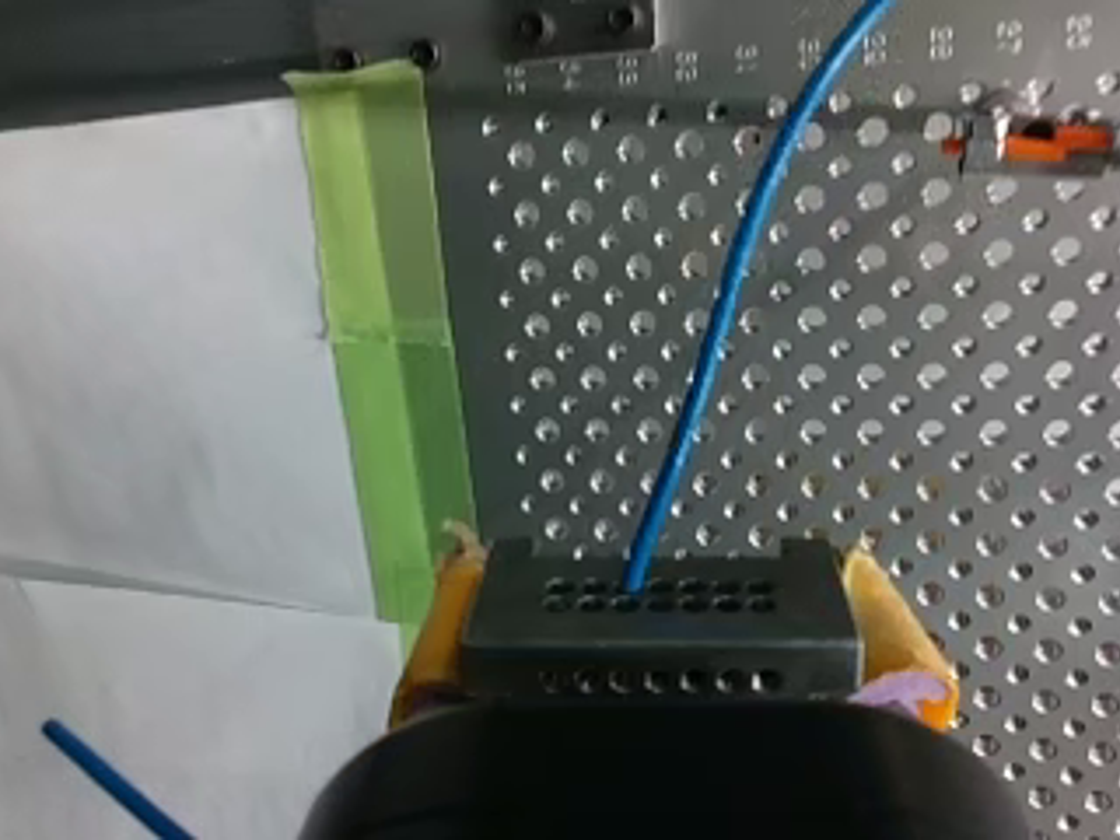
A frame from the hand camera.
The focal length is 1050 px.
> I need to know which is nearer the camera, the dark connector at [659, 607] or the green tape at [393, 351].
The dark connector
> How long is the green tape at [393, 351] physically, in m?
0.192 metres
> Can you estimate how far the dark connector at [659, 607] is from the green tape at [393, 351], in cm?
30.9 centimetres
